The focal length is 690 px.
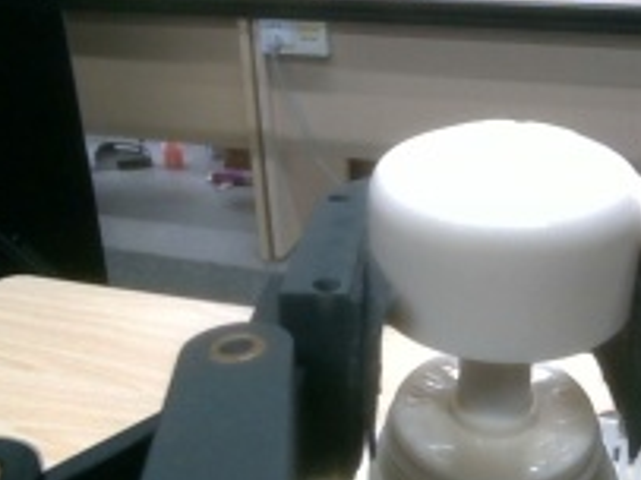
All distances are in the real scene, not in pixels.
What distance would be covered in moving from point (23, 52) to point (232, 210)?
1005 millimetres

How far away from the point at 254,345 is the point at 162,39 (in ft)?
5.965

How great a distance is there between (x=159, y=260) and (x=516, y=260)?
1.993 meters

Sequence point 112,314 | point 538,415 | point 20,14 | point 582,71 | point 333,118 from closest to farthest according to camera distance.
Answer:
point 538,415 < point 112,314 < point 20,14 < point 582,71 < point 333,118

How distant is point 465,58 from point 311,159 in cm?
49.3

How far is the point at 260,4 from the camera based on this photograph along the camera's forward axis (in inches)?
44.25

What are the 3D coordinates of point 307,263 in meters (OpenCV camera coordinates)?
(-0.001, 0.003, 0.083)

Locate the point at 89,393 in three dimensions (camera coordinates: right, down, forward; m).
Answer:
(-0.155, 0.104, 0.510)

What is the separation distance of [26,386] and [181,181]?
2.012 metres

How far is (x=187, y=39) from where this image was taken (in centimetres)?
174.8

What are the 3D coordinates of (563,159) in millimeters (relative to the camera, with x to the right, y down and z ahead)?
(31, -10, 84)

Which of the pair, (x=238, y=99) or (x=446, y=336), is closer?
(x=446, y=336)

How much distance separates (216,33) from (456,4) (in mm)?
838

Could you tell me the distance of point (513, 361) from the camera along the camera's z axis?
7.9cm

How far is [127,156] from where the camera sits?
2645 mm

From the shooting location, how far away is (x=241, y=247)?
2042 millimetres

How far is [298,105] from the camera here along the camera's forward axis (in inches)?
68.37

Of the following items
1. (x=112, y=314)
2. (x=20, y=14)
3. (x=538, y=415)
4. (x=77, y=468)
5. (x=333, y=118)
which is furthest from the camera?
(x=333, y=118)

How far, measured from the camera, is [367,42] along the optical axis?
5.224ft

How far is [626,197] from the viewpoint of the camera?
0.251 ft

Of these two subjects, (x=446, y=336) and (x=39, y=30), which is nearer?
(x=446, y=336)

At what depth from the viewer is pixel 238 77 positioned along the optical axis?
5.739ft
